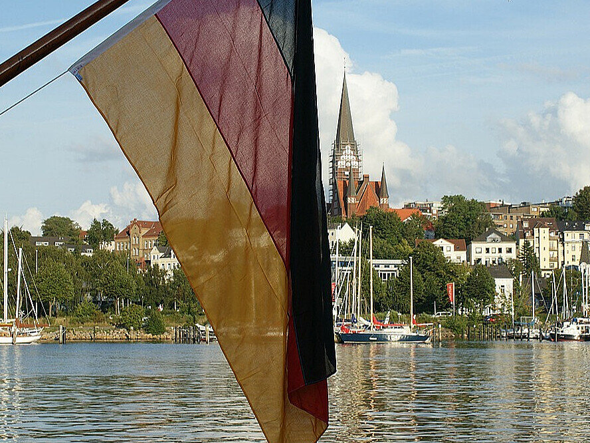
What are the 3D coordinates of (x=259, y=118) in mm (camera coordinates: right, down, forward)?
(-207, -598, 6480)

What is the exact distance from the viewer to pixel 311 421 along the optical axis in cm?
642

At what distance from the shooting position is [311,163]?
651cm

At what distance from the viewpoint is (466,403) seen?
35456 millimetres

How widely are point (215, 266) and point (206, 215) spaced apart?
0.29 meters

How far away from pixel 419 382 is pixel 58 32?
4137 centimetres

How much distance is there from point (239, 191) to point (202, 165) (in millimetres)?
275

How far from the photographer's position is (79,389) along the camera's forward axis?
141ft

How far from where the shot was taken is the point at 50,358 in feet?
239

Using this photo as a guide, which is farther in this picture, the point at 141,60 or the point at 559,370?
the point at 559,370

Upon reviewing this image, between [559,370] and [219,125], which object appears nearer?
[219,125]

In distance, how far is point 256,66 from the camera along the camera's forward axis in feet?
21.2

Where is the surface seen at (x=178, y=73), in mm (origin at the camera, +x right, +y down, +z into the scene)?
(-655, -831, 6252)

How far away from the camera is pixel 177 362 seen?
6730 cm

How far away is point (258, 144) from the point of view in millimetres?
6457

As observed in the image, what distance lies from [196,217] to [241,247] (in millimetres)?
330

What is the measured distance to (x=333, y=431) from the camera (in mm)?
26693

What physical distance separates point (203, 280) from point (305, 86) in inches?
50.5

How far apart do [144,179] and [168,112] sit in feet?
1.34

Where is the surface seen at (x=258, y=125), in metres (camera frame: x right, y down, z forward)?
(-0.21, -0.56, 6.47)
